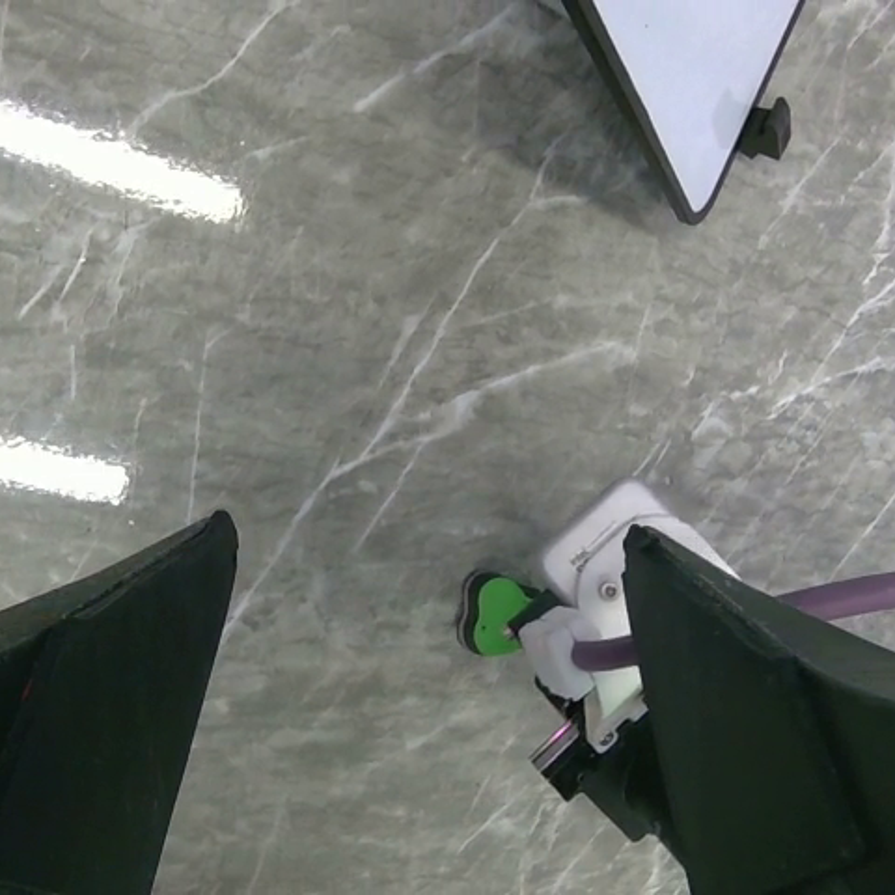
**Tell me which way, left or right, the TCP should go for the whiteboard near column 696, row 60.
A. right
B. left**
A.

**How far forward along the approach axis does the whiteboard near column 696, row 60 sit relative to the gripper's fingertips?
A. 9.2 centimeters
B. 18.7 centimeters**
B.

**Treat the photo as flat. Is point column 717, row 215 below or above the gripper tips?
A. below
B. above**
B.

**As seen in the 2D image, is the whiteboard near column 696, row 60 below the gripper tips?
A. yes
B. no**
B.

